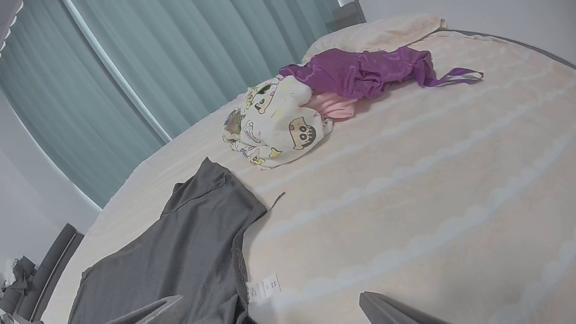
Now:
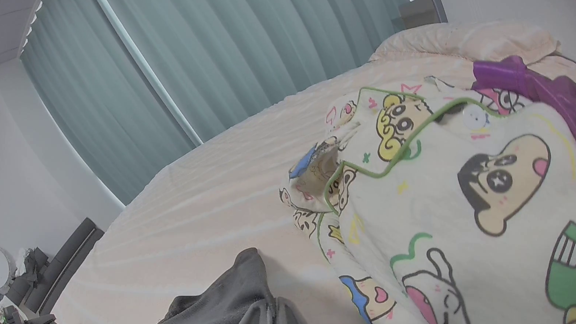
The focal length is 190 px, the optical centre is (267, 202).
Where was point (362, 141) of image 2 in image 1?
[244, 106]
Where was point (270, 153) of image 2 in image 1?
[222, 129]
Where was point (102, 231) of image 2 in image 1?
[82, 235]
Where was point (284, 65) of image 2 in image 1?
[236, 69]
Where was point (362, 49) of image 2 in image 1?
[300, 51]
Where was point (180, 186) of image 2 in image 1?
[163, 164]
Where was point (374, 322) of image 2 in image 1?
[247, 154]
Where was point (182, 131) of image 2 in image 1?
[153, 130]
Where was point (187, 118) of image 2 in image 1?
[156, 119]
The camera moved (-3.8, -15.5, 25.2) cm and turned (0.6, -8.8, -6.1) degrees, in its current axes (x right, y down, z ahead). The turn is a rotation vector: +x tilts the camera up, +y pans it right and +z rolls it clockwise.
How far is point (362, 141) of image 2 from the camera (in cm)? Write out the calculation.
In image 1: (244, 106)
Lens distortion: too large to triangulate
Estimated depth ~ 12.3 cm
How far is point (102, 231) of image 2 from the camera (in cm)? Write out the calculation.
In image 1: (82, 235)
Lens distortion: too large to triangulate
Estimated depth ~ 177.3 cm
